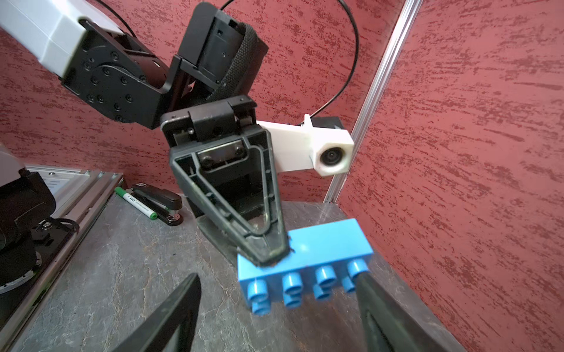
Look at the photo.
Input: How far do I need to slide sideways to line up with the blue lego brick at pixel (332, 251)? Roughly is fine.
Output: 25 mm to the right
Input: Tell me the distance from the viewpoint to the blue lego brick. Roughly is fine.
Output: 93 mm
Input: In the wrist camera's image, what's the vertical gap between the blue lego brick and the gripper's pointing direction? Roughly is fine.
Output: 15 mm up
